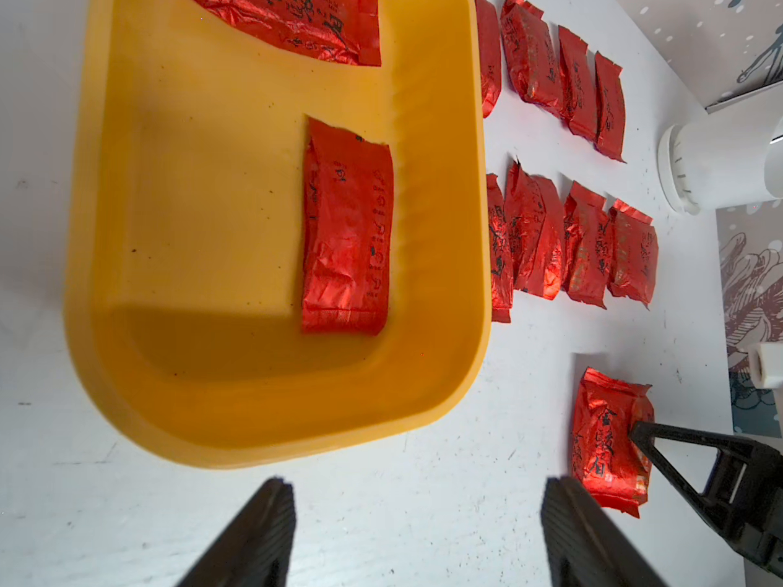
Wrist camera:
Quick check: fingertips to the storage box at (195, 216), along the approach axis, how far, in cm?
11.0 centimeters

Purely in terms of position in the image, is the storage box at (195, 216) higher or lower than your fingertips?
higher

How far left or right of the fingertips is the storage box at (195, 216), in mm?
left by 100 millimeters

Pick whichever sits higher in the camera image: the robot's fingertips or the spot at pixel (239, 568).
the robot's fingertips

